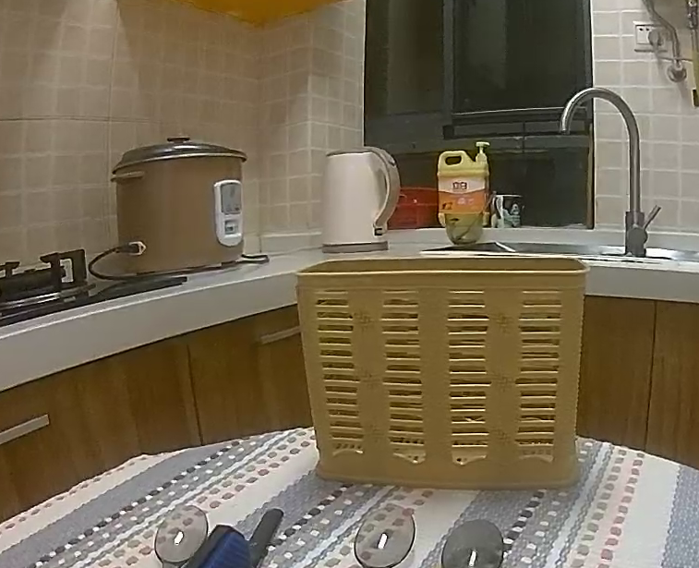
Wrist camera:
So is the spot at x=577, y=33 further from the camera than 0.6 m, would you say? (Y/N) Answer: Y
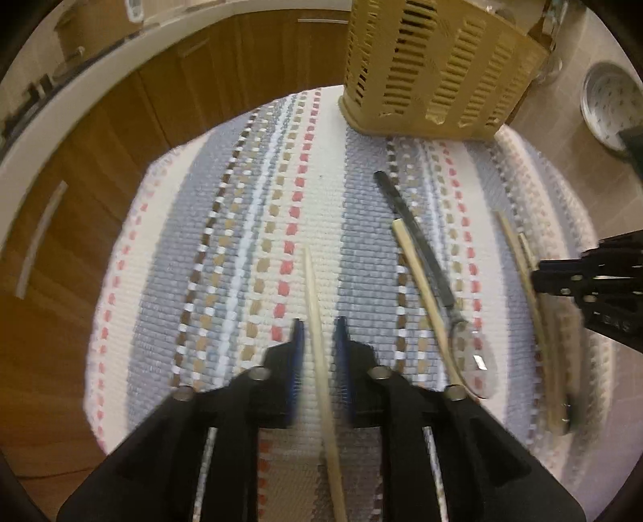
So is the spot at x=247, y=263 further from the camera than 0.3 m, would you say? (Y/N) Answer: N
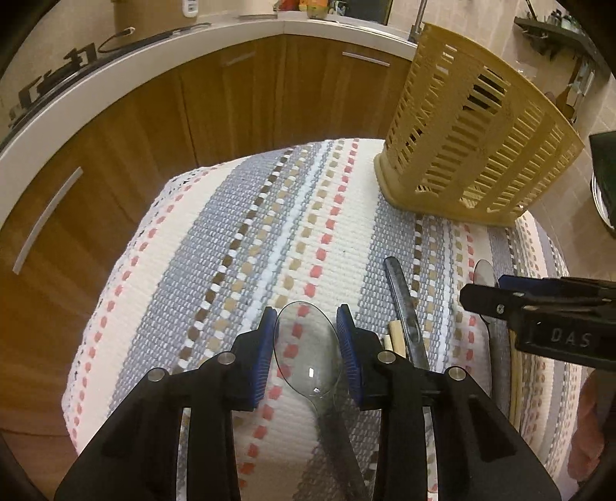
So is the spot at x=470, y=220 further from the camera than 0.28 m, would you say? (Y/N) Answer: N
